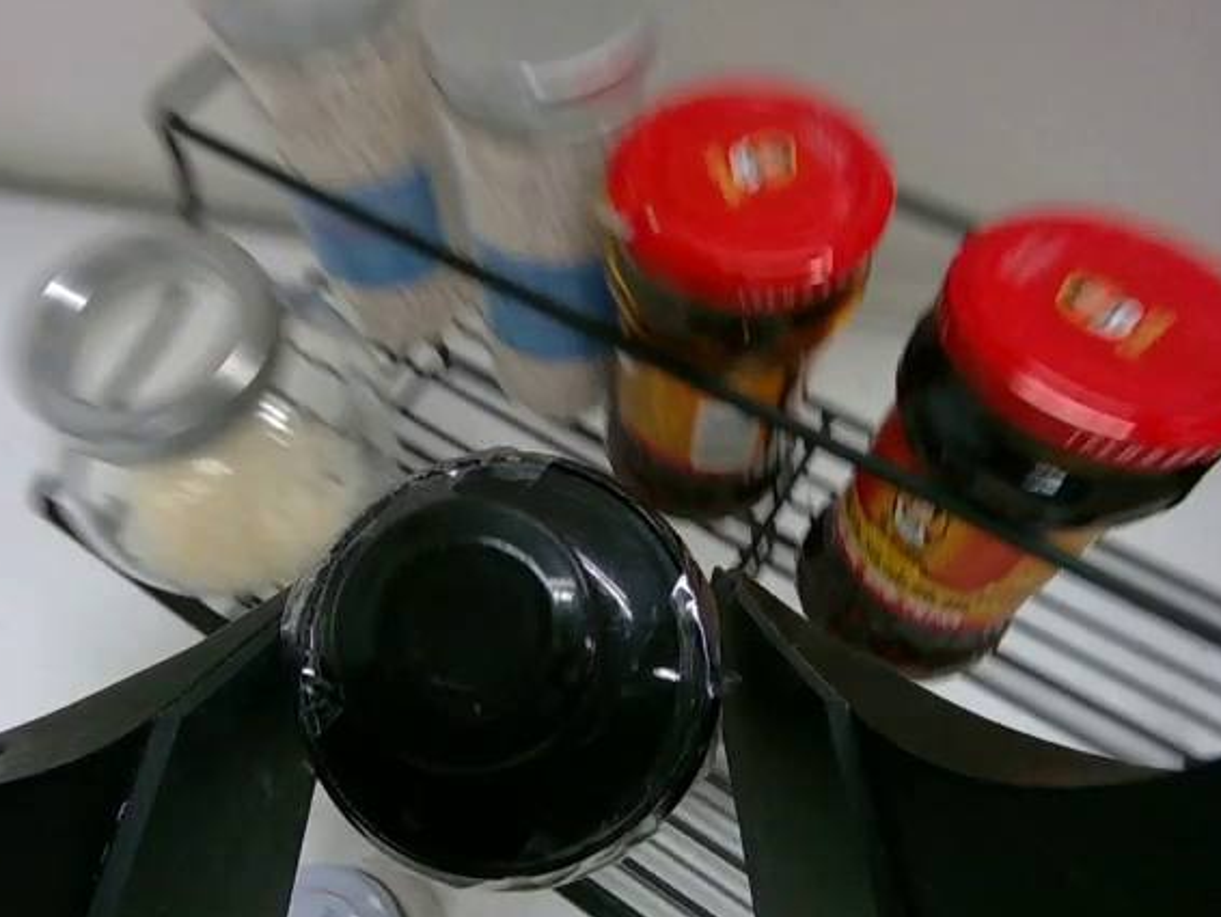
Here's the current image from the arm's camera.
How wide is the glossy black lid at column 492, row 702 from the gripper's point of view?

Close to 5.8 cm.

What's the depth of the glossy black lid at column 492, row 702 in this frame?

Close to 11.1 cm.

